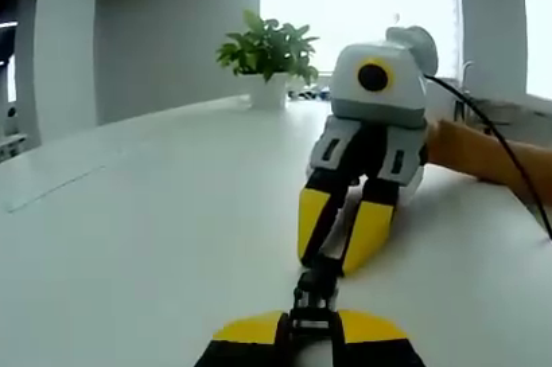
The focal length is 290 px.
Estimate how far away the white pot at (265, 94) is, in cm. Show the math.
Physical span ≈ 13.1 cm
Edges: (248, 92), (286, 92)
Span in the image = 286 − 248 = 38 px
Depth = focal length × physical span / span in the image = 290 × 13.1 / 38 = 100.0 cm
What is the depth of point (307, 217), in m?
0.179
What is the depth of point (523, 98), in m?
1.795
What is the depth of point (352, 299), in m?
0.141
